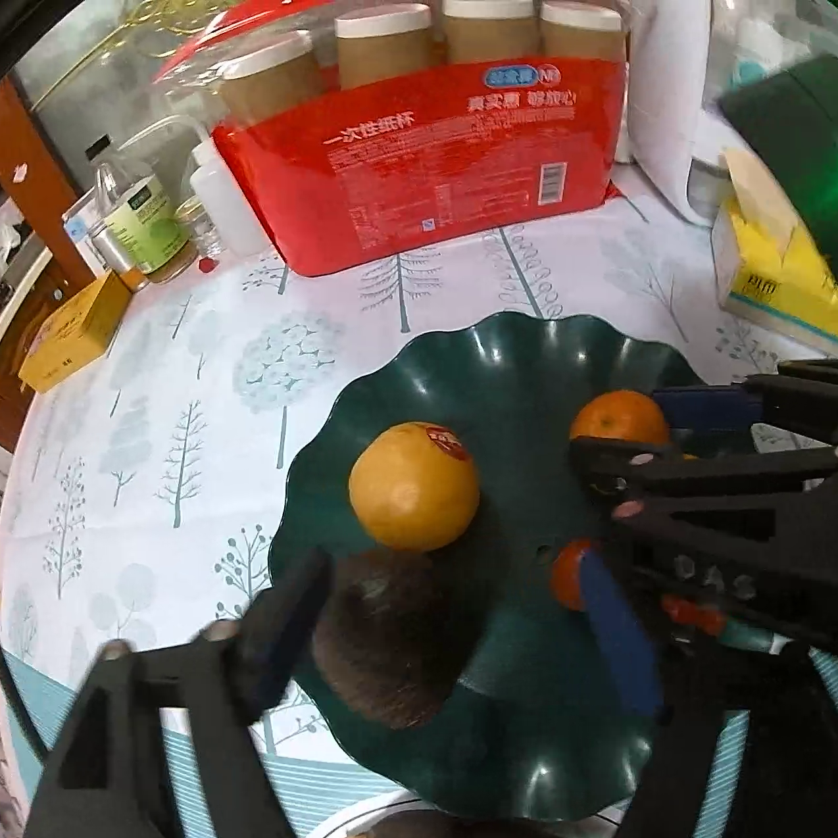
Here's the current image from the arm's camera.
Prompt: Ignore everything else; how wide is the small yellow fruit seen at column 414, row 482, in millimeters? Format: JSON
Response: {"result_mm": 51}

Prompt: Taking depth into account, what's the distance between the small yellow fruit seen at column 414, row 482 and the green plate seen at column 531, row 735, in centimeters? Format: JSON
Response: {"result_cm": 12}

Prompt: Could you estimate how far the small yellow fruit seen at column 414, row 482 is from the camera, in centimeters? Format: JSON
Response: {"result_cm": 15}

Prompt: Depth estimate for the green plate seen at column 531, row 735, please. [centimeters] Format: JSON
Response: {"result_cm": 14}

